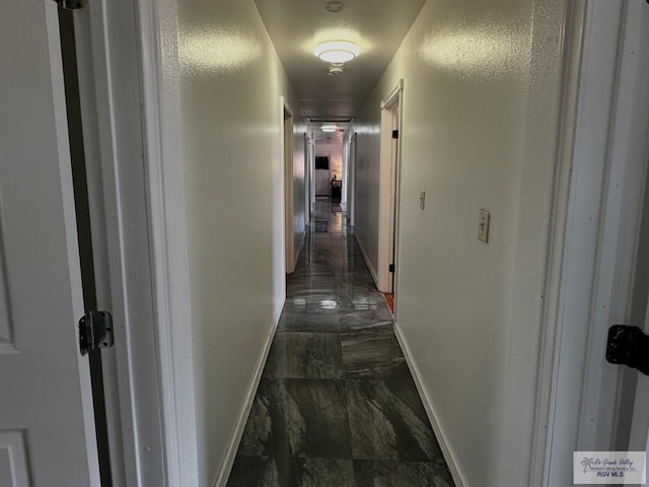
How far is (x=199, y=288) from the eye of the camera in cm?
139

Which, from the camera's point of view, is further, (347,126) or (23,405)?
(347,126)

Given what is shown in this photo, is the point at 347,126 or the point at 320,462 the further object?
the point at 347,126

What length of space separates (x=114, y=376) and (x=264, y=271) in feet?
6.58

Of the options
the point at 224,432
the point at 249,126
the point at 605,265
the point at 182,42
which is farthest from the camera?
the point at 249,126

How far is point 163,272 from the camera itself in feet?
2.88

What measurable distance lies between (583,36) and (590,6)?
0.05 meters

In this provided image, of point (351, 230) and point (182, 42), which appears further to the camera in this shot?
point (351, 230)

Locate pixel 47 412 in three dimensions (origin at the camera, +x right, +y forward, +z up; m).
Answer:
(-0.56, 0.84, -0.34)

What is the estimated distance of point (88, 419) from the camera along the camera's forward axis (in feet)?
2.84

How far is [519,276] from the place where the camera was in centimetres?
99

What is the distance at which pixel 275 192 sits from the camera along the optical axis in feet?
11.1

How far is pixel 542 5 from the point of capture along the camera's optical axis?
91 cm

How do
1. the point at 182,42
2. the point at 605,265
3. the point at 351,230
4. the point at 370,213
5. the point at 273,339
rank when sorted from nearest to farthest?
the point at 605,265 → the point at 182,42 → the point at 273,339 → the point at 370,213 → the point at 351,230

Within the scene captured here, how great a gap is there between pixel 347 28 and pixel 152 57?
91.7 inches

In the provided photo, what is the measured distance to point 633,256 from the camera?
2.70ft

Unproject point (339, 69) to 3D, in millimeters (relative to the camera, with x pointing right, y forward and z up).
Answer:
(131, 3709, 1549)

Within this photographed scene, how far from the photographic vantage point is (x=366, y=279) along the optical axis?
194 inches

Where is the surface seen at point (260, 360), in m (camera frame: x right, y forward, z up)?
(-0.41, 2.65, -0.74)

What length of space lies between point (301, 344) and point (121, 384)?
2.30 metres

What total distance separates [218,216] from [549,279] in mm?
1176

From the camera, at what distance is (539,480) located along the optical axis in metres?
0.93

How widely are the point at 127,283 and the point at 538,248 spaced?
2.86 feet
